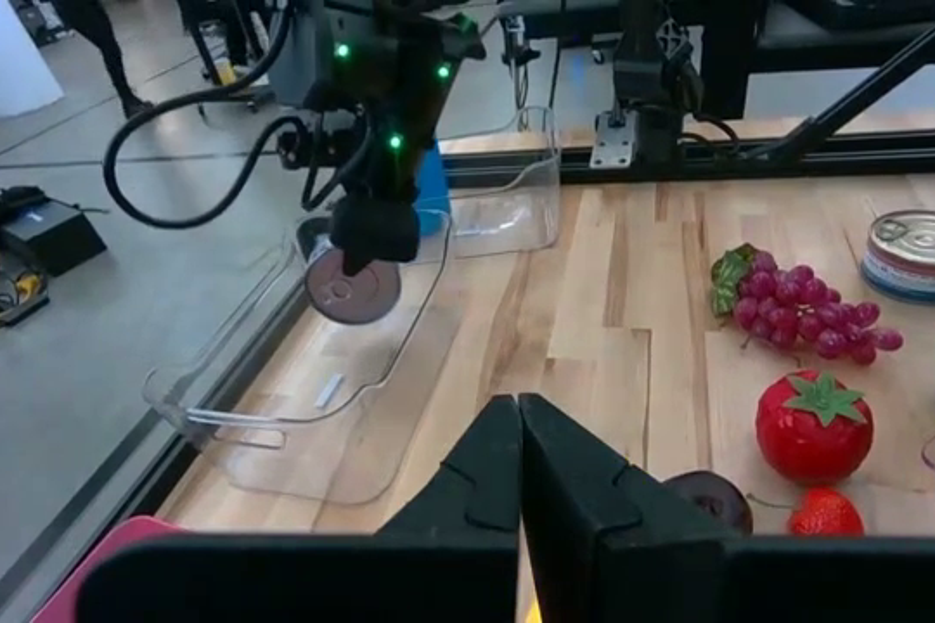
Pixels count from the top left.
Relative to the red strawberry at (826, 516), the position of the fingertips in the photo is higher.
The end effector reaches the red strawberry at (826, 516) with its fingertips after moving 192 mm to the right, 157 mm down and 160 mm forward.
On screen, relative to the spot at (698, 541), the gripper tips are higher.
